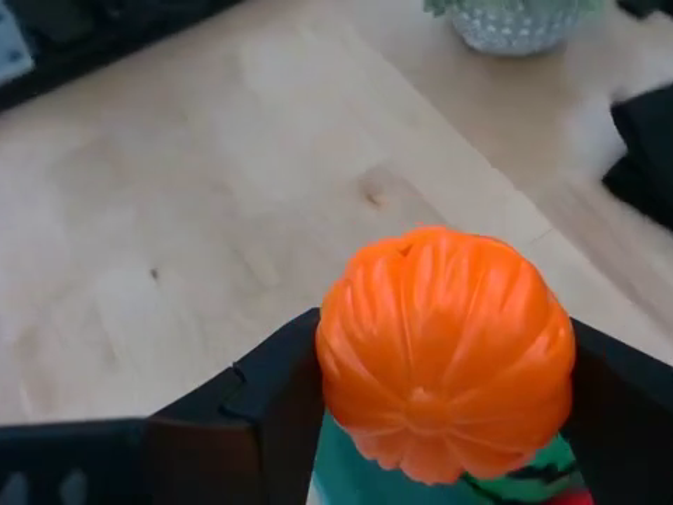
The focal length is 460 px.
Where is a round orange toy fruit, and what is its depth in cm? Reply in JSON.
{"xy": [446, 342], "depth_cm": 7.2}
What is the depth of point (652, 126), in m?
0.241
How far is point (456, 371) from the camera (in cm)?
7.2
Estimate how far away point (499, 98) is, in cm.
29.9
